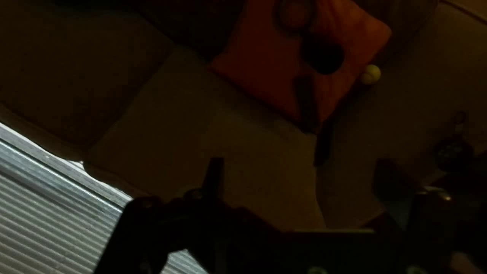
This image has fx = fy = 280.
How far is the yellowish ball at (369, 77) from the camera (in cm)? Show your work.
Real span ~ 5.9 cm
Edges: (366, 84), (376, 66)
Span in pixels = sqrt((376 - 366)**2 + (84 - 66)**2) = 21 px
Depth = focal length * real span / span in pixels = 280 * 5.9 / 21 = 78.7 cm
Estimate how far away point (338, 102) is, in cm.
86.2
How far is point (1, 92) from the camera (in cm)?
64.9
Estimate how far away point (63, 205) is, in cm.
107.9
